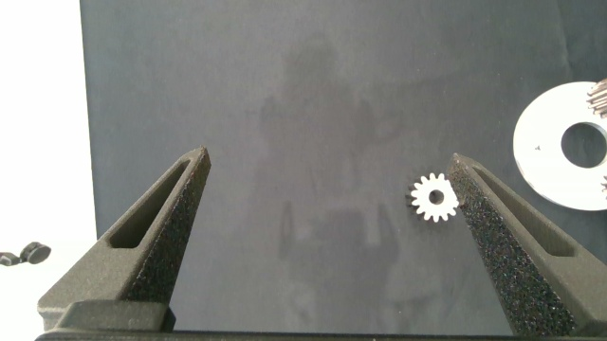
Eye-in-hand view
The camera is 36.4 cm above the table.
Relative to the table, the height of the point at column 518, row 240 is 27.5 cm.
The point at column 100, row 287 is 30.2 cm above the table.
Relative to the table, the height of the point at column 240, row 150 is 0.0 cm.
